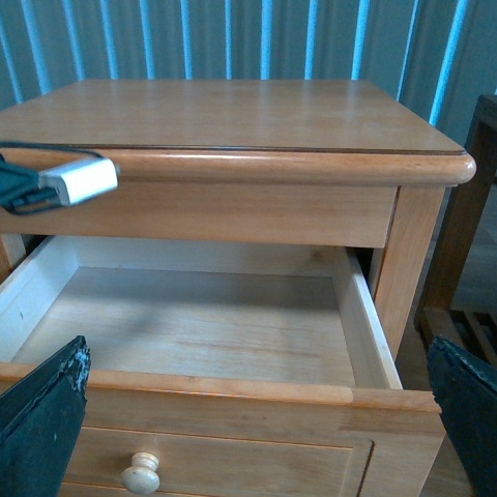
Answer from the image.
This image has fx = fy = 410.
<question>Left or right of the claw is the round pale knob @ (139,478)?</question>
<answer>left</answer>
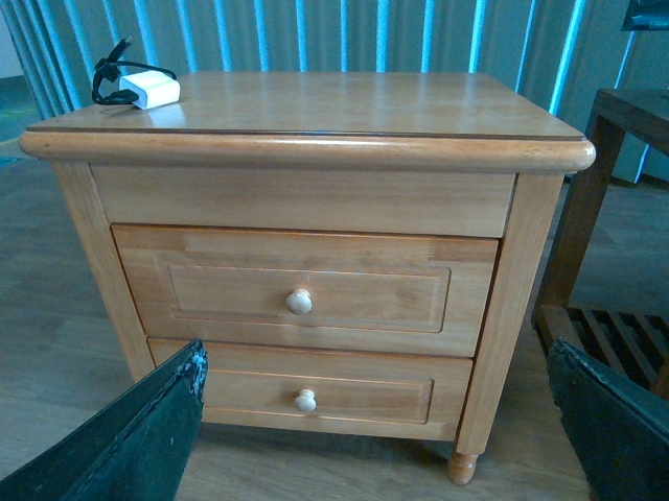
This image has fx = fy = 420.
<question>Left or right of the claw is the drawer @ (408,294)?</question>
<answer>right</answer>
